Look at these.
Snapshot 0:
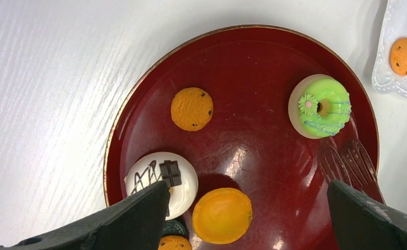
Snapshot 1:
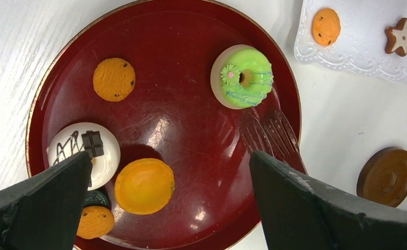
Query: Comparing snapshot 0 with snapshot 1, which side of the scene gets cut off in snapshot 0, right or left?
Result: right
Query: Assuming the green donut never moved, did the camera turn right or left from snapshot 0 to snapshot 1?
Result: right
